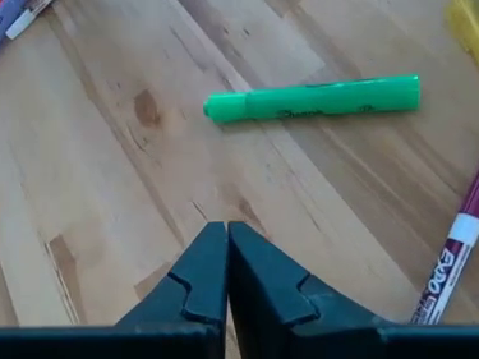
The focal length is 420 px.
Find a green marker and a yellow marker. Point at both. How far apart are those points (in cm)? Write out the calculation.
Green marker: pixel (380, 95), depth ≈ 22.1 cm
Yellow marker: pixel (468, 19), depth ≈ 22.1 cm
Gap across the image ≈ 6.3 cm
Depth gap = 22.1 - 22.1 = 0.0 cm
Total distance = √(gap across the image² + depth gap²) = √(6.3² + 0.0²) = 6.3 cm
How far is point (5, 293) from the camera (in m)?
0.296
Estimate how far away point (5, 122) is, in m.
0.350
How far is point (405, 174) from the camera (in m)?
0.218
